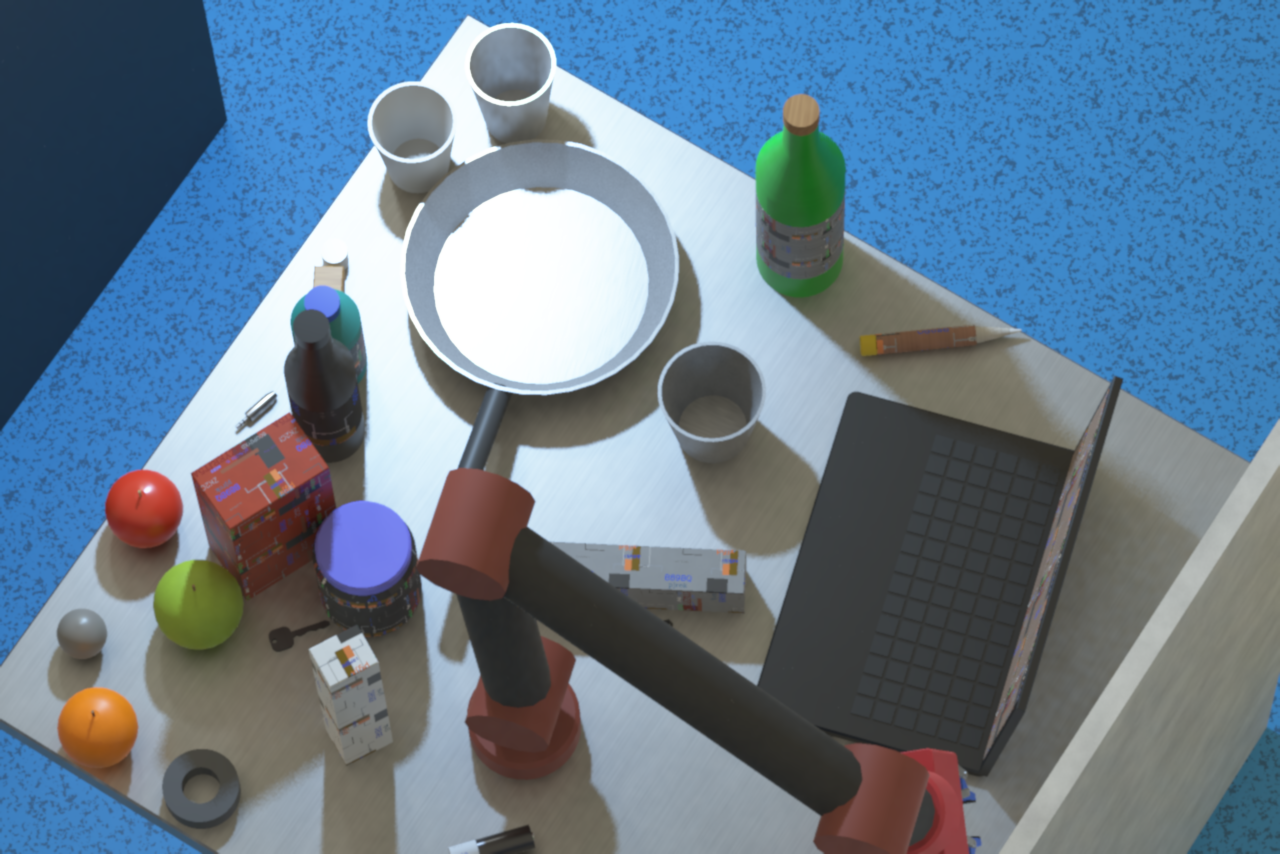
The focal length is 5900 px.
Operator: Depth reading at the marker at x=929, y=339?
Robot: The depth of the marker at x=929, y=339 is 16.7 feet.
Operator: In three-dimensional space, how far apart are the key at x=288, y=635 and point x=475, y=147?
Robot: As the crow flies, the key at x=288, y=635 to point x=475, y=147 is 1.6 feet.
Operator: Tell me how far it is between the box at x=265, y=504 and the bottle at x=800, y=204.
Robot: The distance of the box at x=265, y=504 from the bottle at x=800, y=204 is about 1.7 feet.
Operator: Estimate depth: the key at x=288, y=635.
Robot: Seen from the camera, the key at x=288, y=635 lies at a depth of 16.4 feet.
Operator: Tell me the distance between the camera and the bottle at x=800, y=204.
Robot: The depth of the bottle at x=800, y=204 is 16.2 feet.
